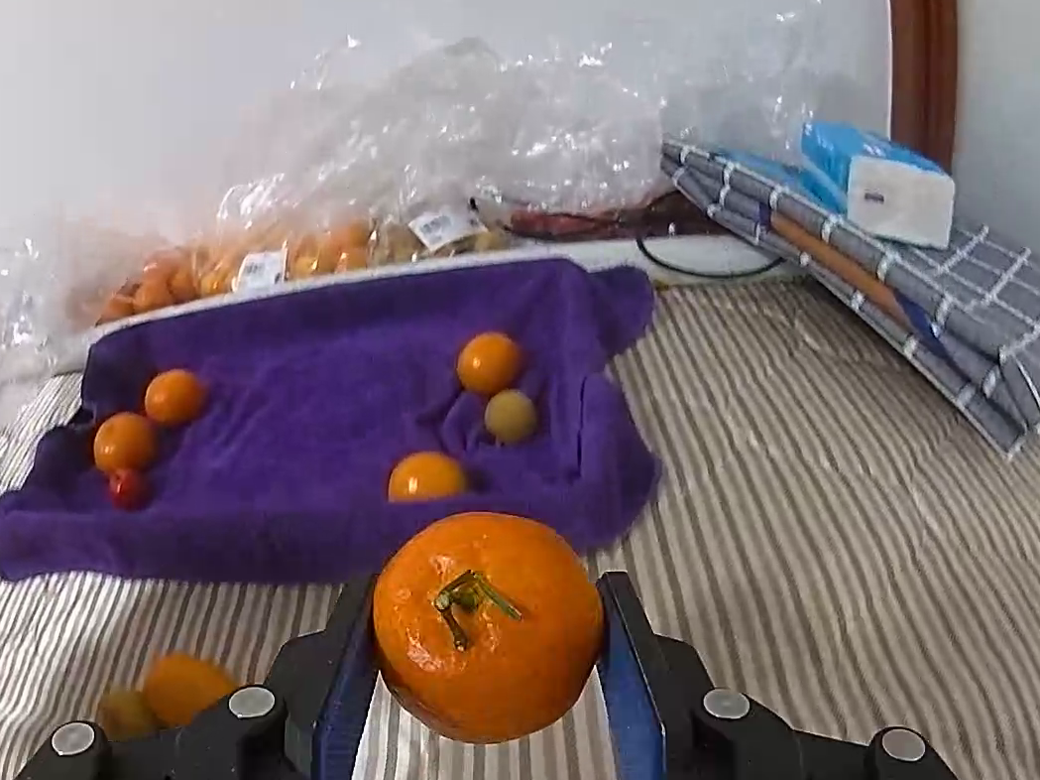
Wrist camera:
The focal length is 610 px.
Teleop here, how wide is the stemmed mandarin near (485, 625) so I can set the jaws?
approximately 0.040 m
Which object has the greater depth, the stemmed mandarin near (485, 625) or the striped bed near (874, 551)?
the striped bed
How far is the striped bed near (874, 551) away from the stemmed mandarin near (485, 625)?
approximately 0.208 m
